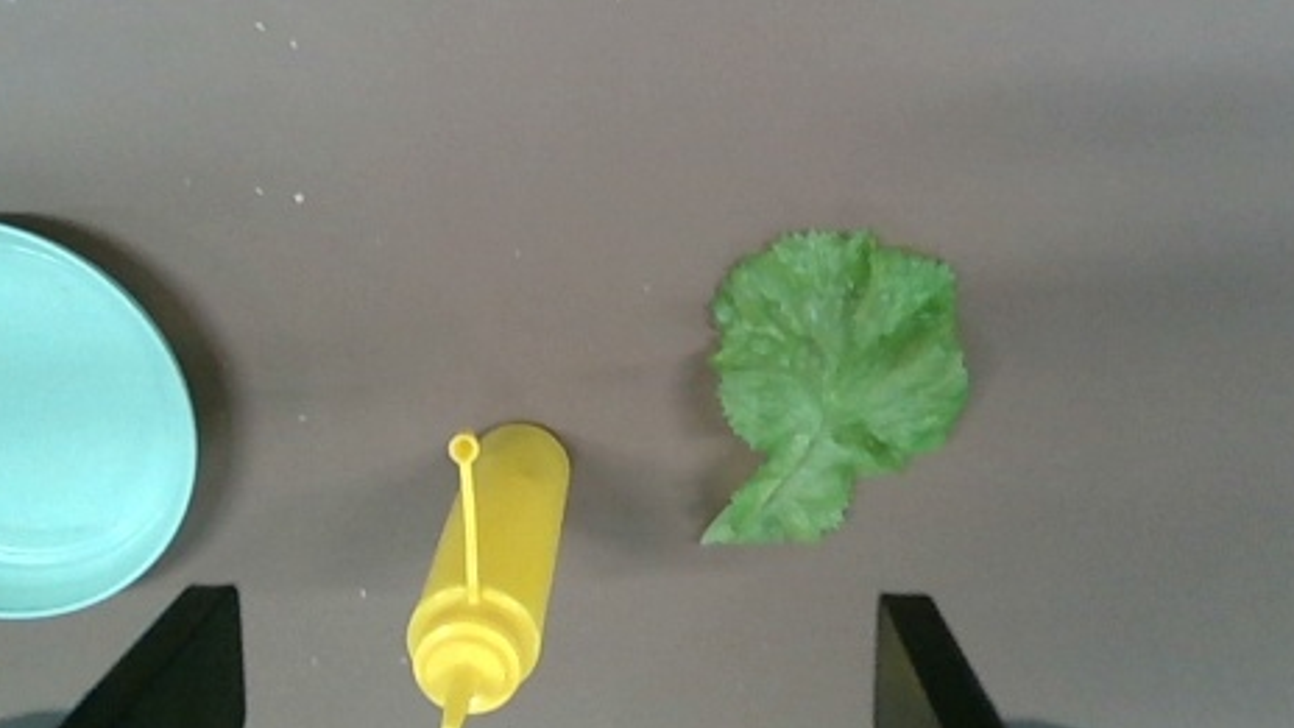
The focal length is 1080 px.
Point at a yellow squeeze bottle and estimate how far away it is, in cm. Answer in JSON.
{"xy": [481, 612], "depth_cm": 37.5}
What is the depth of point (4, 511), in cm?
52.0
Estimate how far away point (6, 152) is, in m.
0.48
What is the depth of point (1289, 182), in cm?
47.3
